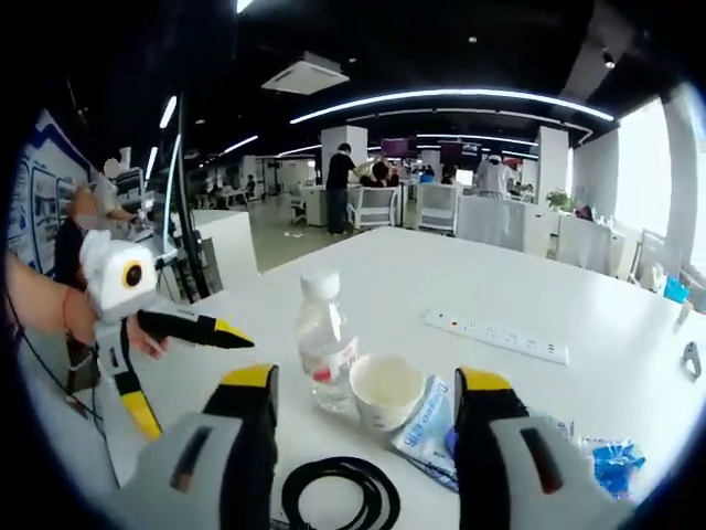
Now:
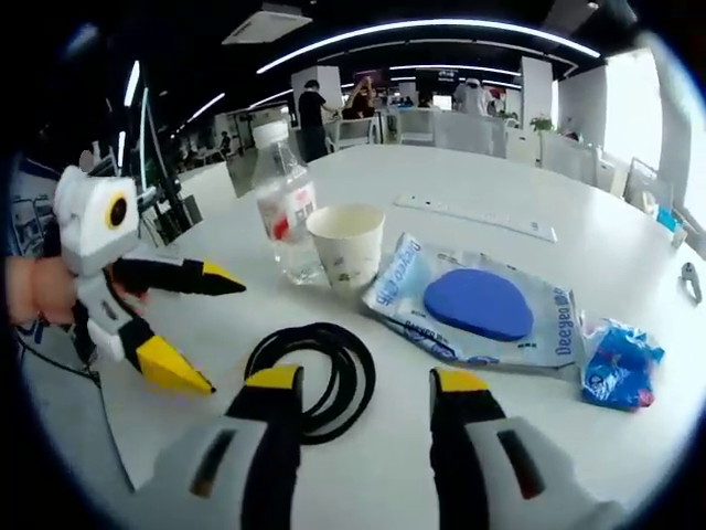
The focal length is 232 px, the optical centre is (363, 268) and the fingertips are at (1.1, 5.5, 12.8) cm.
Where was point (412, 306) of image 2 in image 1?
[434, 447]
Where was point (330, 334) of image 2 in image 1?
[359, 468]
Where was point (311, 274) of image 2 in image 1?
[341, 403]
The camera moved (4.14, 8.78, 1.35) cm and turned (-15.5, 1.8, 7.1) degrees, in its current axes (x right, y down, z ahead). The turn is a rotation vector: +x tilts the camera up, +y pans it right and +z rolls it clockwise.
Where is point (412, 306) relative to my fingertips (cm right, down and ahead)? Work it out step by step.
In image 1: (434, 447)
Lens distortion: too large to triangulate
Depth ~ 21.2 cm
Right of the camera ~ 4.6 cm
Down from the camera ~ 3.6 cm
From the fingertips = (right, down, depth) - fingertips = (4.6, 3.6, 21.2) - (1.1, 5.5, 12.8) = (3.5, -1.9, 8.4) cm
Is that point where the fingertips would close? no
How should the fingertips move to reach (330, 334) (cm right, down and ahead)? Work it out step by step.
In image 1: (359, 468)
Lens distortion: too large to triangulate
Depth ~ 19.8 cm
Right of the camera ~ -2.9 cm
Down from the camera ~ 5.8 cm
From the fingertips = (right, down, depth) - fingertips = (-2.9, 5.8, 19.8) - (1.1, 5.5, 12.8) = (-4.0, 0.3, 7.0) cm
Is that point where the fingertips would close? no
